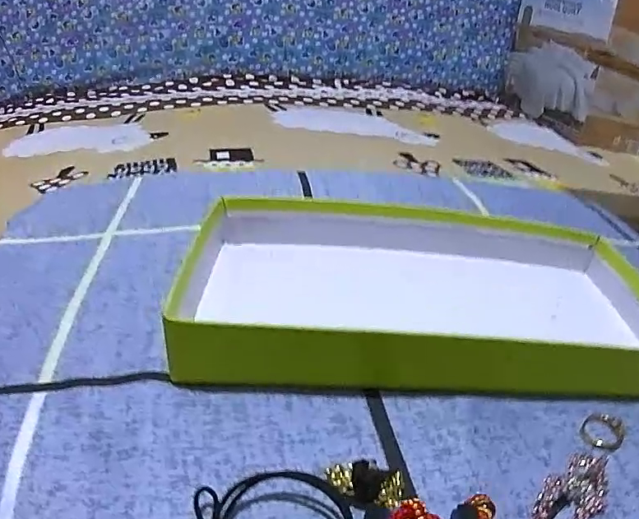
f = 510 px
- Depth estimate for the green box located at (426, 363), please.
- about 21.2 cm
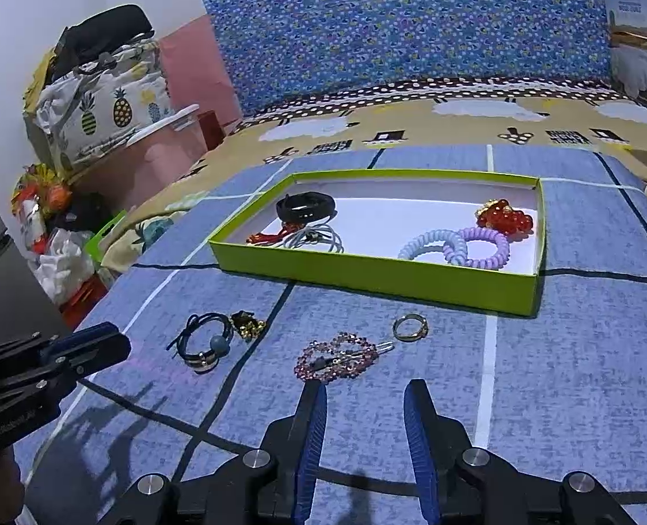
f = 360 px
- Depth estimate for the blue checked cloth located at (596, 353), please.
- about 15.5 cm
